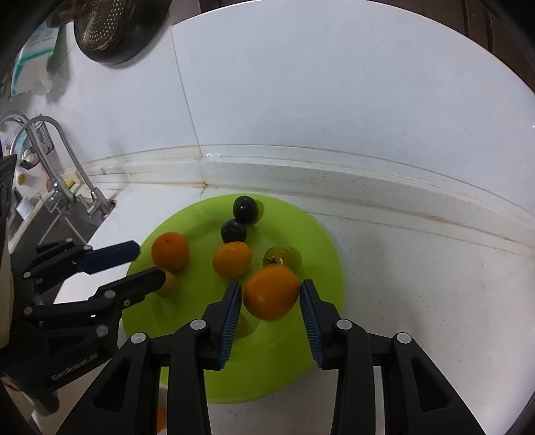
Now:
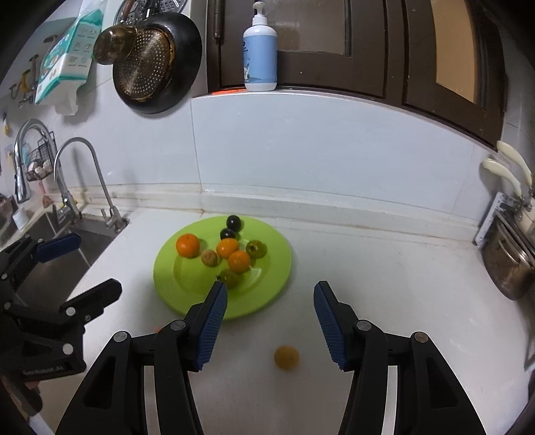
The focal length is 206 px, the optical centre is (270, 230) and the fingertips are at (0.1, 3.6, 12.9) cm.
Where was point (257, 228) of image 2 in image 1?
[285, 216]
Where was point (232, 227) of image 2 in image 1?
[243, 217]
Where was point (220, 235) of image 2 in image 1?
[222, 234]
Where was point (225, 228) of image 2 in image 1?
[231, 218]
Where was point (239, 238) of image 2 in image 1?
[255, 236]
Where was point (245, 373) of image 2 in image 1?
out of view
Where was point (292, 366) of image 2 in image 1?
out of view
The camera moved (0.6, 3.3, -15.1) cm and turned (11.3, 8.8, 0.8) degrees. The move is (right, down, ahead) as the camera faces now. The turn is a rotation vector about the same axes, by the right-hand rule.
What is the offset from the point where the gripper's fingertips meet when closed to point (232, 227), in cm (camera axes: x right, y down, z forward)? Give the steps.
Same point in image 1: (243, 217)
Lens distortion: small
With the camera's turn undone = (243, 217) rotated by (-11.3, -8.8, -0.8) degrees = (210, 259)
Shift in y = 259 - 227 = 32 px
Pixels from centre = 259 - 230 = 29 px
Depth = (focal length * move down - pixels from centre * move ahead) / shift = (206 * 3.3 - 29 * (-15.1)) / 32 = (679.8 - (-437.9)) / 32 = 1117.7 / 32 = 34.9 cm
Right of the camera = (x - centre x) * depth / focal length = (232 - 270) * 34.9 / 206 = -6.4 cm
Down from the camera = (y - centre y) * depth / focal length = (227 - 230) * 34.9 / 206 = -0.5 cm
Offset = (right, down, depth) - fingertips = (-6.4, -0.5, 34.9) - (0.1, 3.6, 12.9) = (-6.5, -4.1, 22.0) cm
Would closing now pinch that exact spot? no
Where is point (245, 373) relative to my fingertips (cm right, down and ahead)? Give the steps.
Same point in image 1: out of view, so can't triangulate
Estimated depth ~ 18.6 cm
Right of the camera ~ -2.8 cm
Down from the camera ~ 15.8 cm
Offset = (right, down, depth) - fingertips = (-2.8, 15.8, 18.6) - (0.1, 3.6, 12.9) = (-2.9, 12.2, 5.7) cm
Would closing now pinch that exact spot? no
